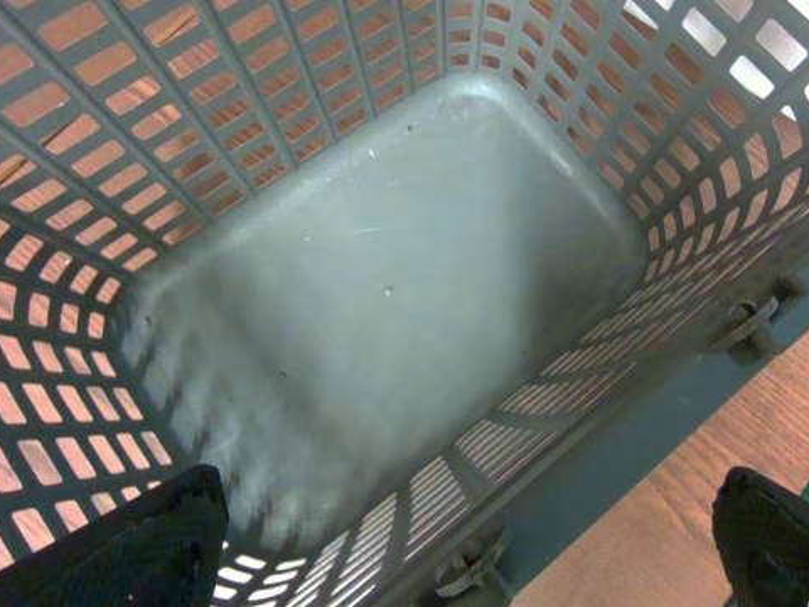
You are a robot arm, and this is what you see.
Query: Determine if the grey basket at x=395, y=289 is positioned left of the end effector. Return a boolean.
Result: True
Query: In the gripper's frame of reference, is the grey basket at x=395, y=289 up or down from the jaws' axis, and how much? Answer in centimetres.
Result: 9.5cm down.
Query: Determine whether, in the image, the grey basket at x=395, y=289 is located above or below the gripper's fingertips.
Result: Above.
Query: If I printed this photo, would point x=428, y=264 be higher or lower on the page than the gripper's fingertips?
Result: Higher.
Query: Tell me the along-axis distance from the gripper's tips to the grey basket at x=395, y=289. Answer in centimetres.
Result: 29.8cm.
